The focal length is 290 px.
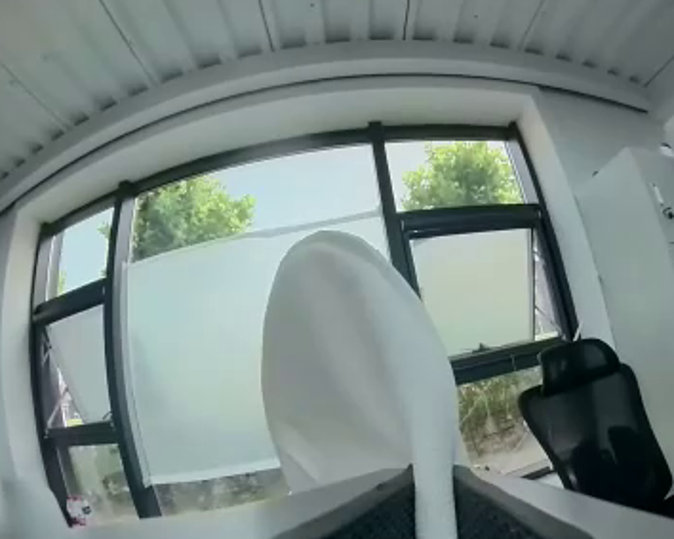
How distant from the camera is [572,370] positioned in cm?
77.4

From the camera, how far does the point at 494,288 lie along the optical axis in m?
1.52

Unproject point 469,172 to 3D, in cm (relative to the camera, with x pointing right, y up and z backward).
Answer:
(80.7, 65.9, -171.5)

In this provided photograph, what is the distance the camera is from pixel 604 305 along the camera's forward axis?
0.98m

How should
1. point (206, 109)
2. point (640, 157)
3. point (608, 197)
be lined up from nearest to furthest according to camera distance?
point (640, 157)
point (608, 197)
point (206, 109)

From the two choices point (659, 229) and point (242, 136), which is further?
point (242, 136)

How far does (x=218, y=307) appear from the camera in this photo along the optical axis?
1638mm

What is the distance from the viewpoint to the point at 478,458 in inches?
45.70

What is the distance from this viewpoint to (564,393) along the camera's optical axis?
2.458ft

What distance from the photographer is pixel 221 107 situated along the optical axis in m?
1.64

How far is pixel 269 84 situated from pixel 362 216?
36.30 inches

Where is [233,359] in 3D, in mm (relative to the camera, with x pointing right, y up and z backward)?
(-570, -454, -1539)

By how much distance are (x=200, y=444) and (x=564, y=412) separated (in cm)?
178.5

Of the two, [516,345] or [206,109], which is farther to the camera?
[206,109]

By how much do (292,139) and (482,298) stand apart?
1.54 m

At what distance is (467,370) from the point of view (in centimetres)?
126.0

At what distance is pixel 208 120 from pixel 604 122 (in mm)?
2479

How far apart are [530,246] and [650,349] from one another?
96.7 cm

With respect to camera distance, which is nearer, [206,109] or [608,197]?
[608,197]

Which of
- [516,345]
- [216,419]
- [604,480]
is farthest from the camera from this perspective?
[216,419]

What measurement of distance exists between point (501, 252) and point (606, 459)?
127.4 cm

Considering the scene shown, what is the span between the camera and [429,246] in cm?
159.4

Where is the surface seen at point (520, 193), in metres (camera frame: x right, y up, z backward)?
(1.151, 0.553, -1.628)
